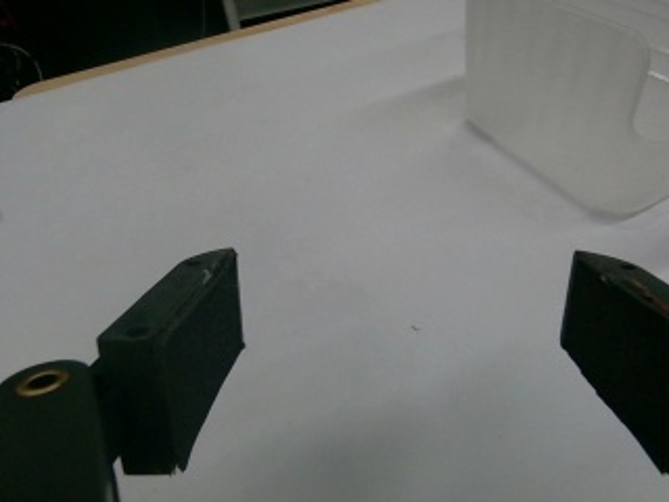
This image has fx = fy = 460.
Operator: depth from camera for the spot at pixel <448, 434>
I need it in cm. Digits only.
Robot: 16.5
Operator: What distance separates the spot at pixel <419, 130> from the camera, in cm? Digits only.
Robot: 30.2
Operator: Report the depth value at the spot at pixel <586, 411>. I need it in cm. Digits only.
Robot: 16.5
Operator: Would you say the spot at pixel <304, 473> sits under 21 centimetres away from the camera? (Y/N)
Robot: Y.
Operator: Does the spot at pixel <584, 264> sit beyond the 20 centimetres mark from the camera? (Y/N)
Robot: N.
